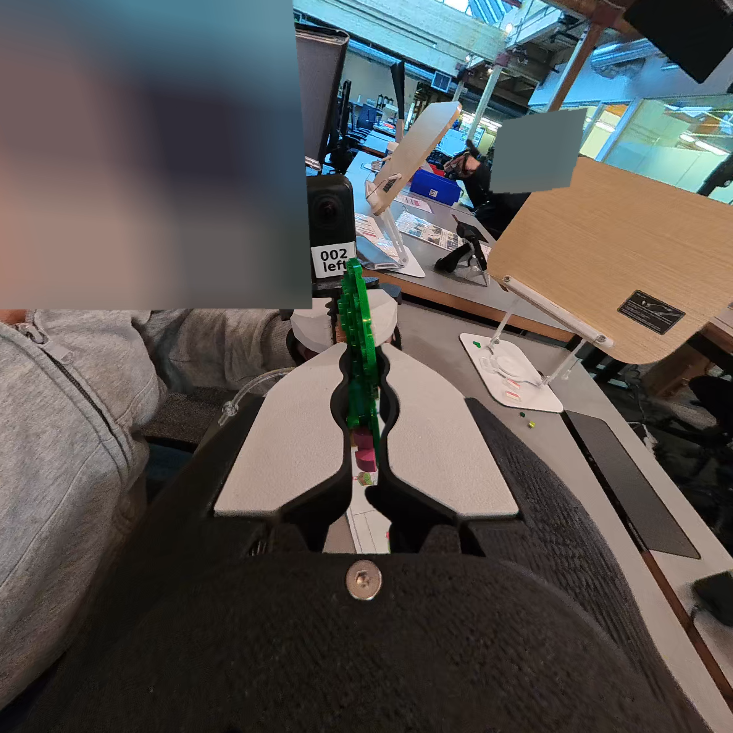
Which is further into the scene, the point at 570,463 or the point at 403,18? The point at 403,18 is further away.
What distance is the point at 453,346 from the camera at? 0.67 metres or so.
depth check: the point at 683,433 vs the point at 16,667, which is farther the point at 683,433
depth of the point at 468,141 Roughly 1.95 metres from the viewpoint.
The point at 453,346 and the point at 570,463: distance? Estimated: 0.30 metres.
